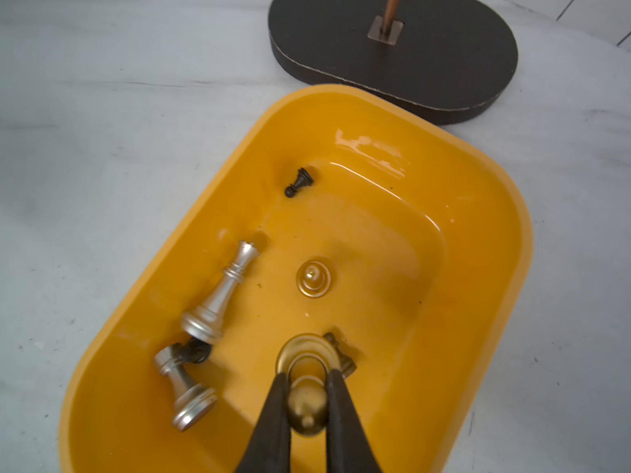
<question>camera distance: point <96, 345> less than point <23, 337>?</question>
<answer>Yes</answer>
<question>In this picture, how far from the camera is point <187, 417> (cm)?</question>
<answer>Roughly 15.1 centimetres</answer>
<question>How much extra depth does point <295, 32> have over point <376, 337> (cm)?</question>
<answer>Roughly 4.9 centimetres</answer>
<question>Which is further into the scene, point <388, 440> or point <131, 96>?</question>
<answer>Point <131, 96></answer>
